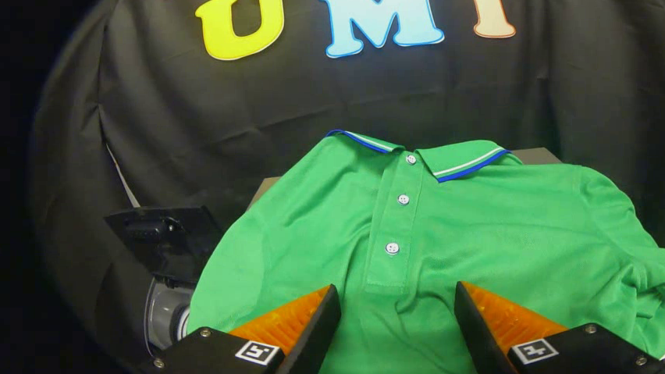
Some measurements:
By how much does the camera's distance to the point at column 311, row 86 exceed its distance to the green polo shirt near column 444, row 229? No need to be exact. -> 57 cm.
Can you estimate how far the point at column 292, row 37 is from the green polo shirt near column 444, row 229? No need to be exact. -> 78 cm.
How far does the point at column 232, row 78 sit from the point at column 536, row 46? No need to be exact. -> 104 cm.
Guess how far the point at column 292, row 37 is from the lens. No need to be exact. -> 66 cm.
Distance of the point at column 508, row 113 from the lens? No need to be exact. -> 69 cm.
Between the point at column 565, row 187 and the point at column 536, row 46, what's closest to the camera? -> The point at column 565, row 187.
